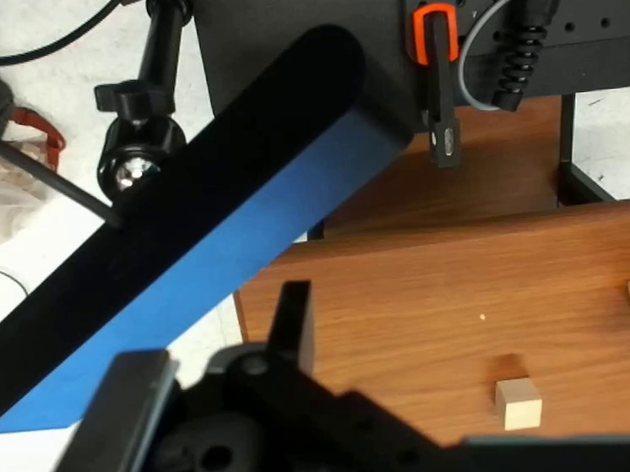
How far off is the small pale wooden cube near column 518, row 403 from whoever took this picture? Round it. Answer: ~20 inches
